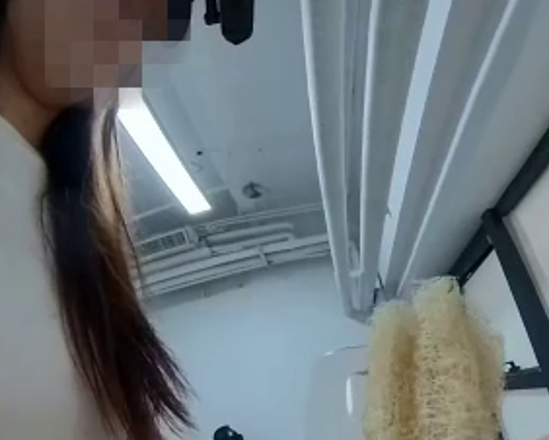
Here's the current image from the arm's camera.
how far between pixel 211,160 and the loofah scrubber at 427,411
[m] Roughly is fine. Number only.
2.6
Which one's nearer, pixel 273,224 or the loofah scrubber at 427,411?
loofah scrubber at 427,411
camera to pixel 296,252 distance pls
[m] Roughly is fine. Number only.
3.0
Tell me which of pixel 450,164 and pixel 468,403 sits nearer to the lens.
pixel 468,403
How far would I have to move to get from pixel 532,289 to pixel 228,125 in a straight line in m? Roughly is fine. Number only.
2.2
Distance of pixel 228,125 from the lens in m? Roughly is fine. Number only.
2.3
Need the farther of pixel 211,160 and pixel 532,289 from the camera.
pixel 211,160
